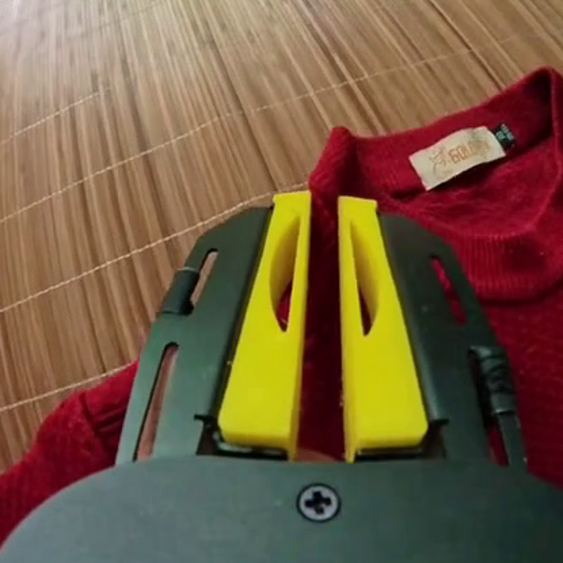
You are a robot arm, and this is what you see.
How far is the point at (350, 44) from the point at (361, 163)? Use cm. Use a full sentence. A straight line from the point at (350, 44) to the point at (361, 163) would be 9.5 centimeters long.
Taking the point at (280, 379) as the reference, how far behind it is the point at (25, 196) in depth? Use cm. Use a full sentence. In this image, the point at (25, 196) is behind the point at (280, 379) by roughly 13.1 centimeters.
Between the point at (442, 21) and the point at (314, 35), what's the distance? Use cm. Use a full sentence. Between the point at (442, 21) and the point at (314, 35), the distance is 10.0 centimeters.
If you measured straight from the point at (536, 301) to the point at (280, 379) with a ruler, what would you get? Use cm. Use a full sentence. In the real scene, the point at (536, 301) and the point at (280, 379) are separated by 16.6 centimeters, point to point.
Distance of the point at (442, 21) from the lens? Use cm. Use a full sentence. The point at (442, 21) is at a depth of 21.7 centimeters.
Could you check if the point at (536, 301) is closer to the camera than 10 centimeters? no
If I'm looking through this camera, how far away is the point at (314, 35)? Use cm. Use a full sentence. The depth of the point at (314, 35) is 21.7 centimeters.
Say the depth of the point at (361, 163). Use cm. Use a full sentence. The camera depth at the point at (361, 163) is 19.2 centimeters.
